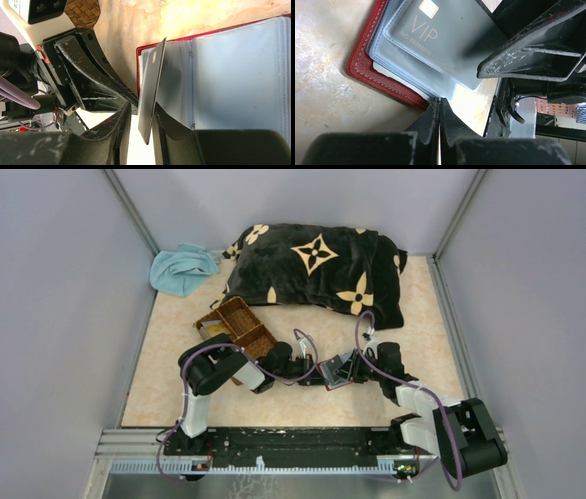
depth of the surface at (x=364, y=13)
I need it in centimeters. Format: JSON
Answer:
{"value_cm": 9.9}
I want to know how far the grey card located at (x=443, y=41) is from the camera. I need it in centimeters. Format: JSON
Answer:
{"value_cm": 11.8}
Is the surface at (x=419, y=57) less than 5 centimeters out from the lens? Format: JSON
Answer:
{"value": false}
